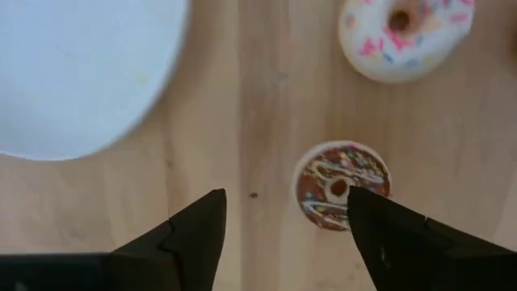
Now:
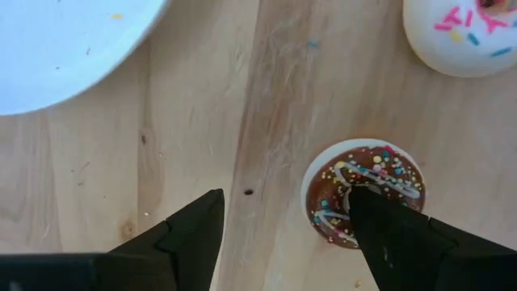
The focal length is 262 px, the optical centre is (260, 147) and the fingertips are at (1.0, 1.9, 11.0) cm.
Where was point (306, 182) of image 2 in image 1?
[295, 180]
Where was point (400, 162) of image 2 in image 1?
[362, 156]
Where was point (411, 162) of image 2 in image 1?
[373, 154]
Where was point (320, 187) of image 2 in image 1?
[304, 182]
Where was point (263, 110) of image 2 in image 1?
[254, 129]
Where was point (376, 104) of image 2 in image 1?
[339, 114]
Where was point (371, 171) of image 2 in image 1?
[340, 166]
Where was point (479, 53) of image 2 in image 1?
[398, 67]
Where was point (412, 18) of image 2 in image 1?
[345, 49]
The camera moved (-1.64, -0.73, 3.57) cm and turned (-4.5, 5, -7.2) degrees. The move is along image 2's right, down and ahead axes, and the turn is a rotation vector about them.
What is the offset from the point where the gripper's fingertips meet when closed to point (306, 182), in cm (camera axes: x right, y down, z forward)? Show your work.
Same point in image 1: (295, 180)
Lens distortion: small
With the camera's turn undone = (295, 180) rotated by (4.5, -5, 7.2) degrees = (269, 162)
Disparity in x = 269 - 306 = -37 px
Pixels from centre = 269 - 260 = 9 px
Depth = (focal length * move right - pixels from centre * move ahead) / disparity = (262 * (-1.64) - 9 * 3.57) / (-37) = (-429.68 - 32.13) / (-37) = -461.81 / (-37) = 12.5 cm
Right of the camera = (x - centre x) * depth / focal length = (306 - 260) * 12.5 / 262 = 2.2 cm
Down from the camera = (y - centre y) * depth / focal length = (182 - 147) * 12.5 / 262 = 1.7 cm
Offset = (right, down, depth) - fingertips = (2.2, 1.7, 12.5) - (1.0, 1.9, 11.0) = (1.2, -0.2, 1.5) cm
Between the fingers? no
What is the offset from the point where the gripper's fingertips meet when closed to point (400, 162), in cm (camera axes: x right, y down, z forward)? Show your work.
Same point in image 1: (362, 156)
Lens distortion: small
With the camera's turn undone = (362, 156) rotated by (4.5, -5, 7.2) degrees = (336, 146)
Disparity in x = 336 - 400 = -64 px
Pixels from centre = 336 - 260 = 76 px
Depth = (focal length * move right - pixels from centre * move ahead) / disparity = (262 * (-1.64) - 76 * 3.57) / (-64) = (-429.68 - 271.32) / (-64) = -701 / (-64) = 11.0 cm
Right of the camera = (x - centre x) * depth / focal length = (400 - 260) * 11.0 / 262 = 5.9 cm
Down from the camera = (y - centre y) * depth / focal length = (162 - 147) * 11.0 / 262 = 0.6 cm
Offset = (right, down, depth) - fingertips = (5.9, 0.6, 11.0) - (1.0, 1.9, 11.0) = (4.9, -1.3, 0.0) cm
Between the fingers? maybe
